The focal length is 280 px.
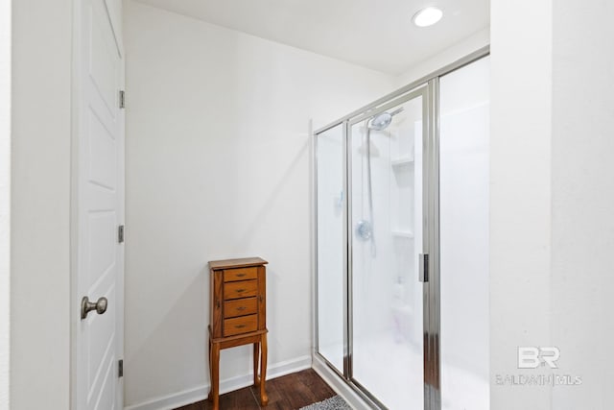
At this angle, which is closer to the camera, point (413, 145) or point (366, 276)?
point (413, 145)

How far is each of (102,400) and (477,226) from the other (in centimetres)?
194

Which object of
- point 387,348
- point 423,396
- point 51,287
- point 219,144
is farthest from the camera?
point 219,144

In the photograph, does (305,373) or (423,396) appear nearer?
(423,396)

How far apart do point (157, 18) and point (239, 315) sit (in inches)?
75.7

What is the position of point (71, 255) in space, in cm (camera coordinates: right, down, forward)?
(-64, 14, 76)

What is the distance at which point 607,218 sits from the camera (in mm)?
678

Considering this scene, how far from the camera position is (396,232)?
4.94 feet

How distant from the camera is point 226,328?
5.49ft

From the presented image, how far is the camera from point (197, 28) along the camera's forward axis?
73.0 inches

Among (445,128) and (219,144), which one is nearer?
(445,128)

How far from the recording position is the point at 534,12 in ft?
1.97

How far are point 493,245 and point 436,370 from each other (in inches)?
33.7

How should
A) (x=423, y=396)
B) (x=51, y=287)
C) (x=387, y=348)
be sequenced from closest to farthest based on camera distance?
(x=51, y=287) < (x=423, y=396) < (x=387, y=348)

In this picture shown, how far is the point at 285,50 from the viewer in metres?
2.17

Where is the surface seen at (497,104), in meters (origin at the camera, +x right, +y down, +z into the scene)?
(0.46, -0.24, 0.67)

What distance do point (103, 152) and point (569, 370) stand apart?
1662mm

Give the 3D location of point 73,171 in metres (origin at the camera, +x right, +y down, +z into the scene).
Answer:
(-0.65, -0.09, 0.77)

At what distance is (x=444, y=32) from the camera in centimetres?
202

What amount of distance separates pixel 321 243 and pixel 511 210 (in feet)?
5.28

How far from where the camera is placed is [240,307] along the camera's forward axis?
172cm

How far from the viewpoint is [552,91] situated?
0.57 metres

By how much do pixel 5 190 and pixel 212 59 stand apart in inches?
68.5
